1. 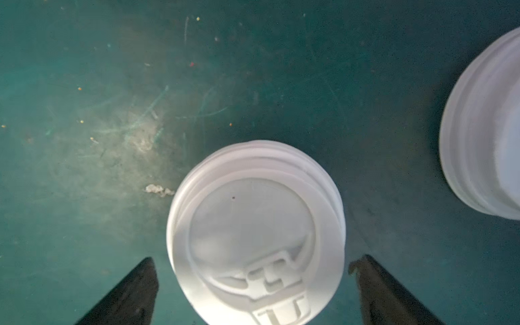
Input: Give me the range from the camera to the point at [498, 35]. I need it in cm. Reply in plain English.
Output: From the viewpoint of this photo, the point at [498, 35] is 11.4 cm away.
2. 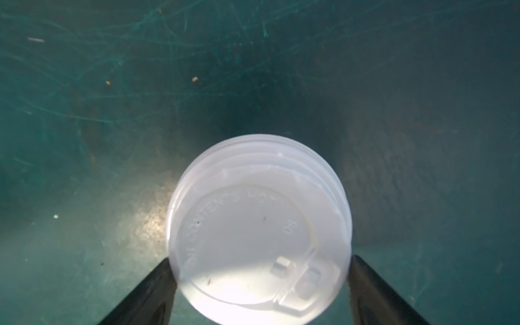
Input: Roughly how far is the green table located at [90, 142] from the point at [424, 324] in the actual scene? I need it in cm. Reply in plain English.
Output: The segment joining the green table located at [90, 142] and the point at [424, 324] has a length of 14.5 cm.
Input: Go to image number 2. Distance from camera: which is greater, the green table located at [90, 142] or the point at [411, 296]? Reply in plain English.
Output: Of the pair the green table located at [90, 142] and the point at [411, 296], the one farther out is the point at [411, 296].
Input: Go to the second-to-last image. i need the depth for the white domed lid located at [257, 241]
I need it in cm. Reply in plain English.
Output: Seen from the camera, the white domed lid located at [257, 241] lies at a depth of 10.0 cm.
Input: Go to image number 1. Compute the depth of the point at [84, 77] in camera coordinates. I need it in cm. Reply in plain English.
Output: The point at [84, 77] is at a depth of 10.1 cm.
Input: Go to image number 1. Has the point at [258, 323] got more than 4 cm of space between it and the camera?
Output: Yes
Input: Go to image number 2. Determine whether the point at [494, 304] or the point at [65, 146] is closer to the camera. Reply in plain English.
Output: Looking at the point at [494, 304] and the point at [65, 146], what sits nearer the lens is the point at [65, 146].
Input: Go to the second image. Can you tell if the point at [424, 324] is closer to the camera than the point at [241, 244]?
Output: Yes
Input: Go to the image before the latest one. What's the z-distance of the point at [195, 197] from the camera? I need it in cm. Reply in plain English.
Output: Looking through the camera, the point at [195, 197] is about 9.6 cm away.
